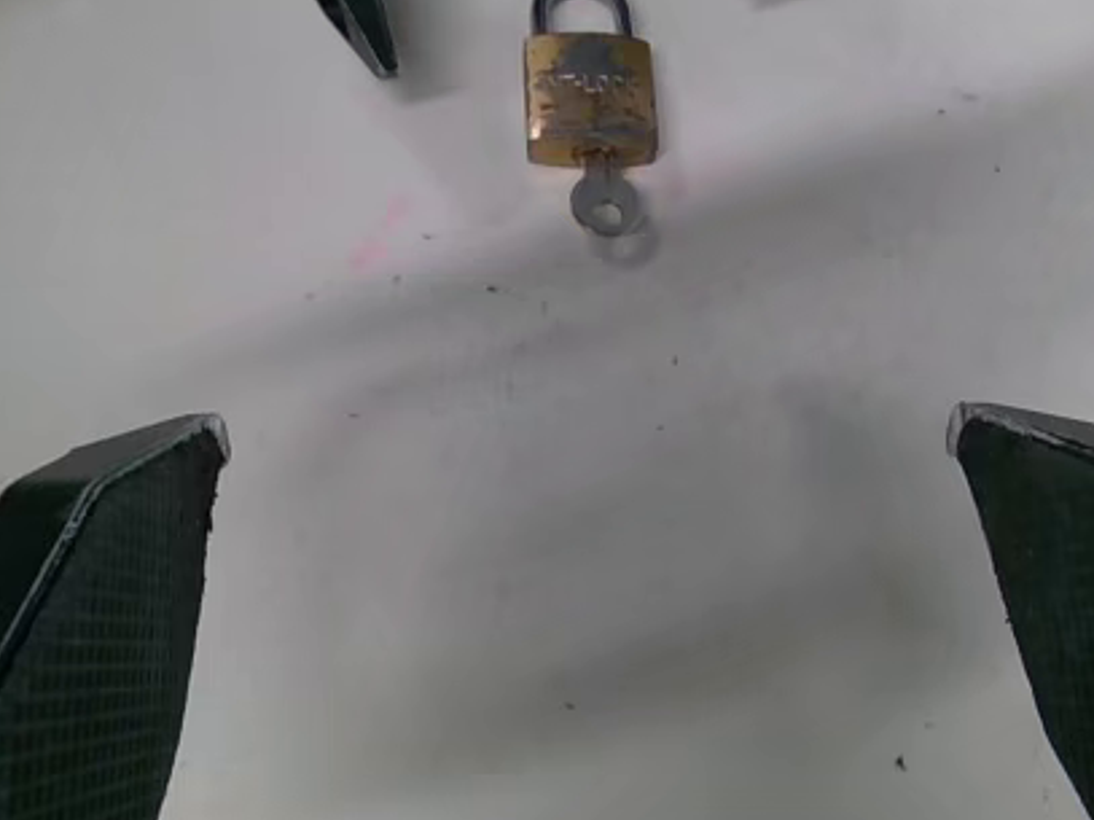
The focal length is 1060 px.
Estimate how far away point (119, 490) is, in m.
0.08
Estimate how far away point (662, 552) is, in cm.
16.1
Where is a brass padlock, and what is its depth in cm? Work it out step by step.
Pixel: (590, 79)
Edge pixels: (529, 105), (655, 101)
Apparent size = √((655 - 529)² + (105 - 101)²) = 126 px
True size ≈ 2.3 cm
Distance = focal length · true size / apparent size = 1060 · 2.3 / 126 = 19.3 cm
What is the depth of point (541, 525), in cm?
16.3
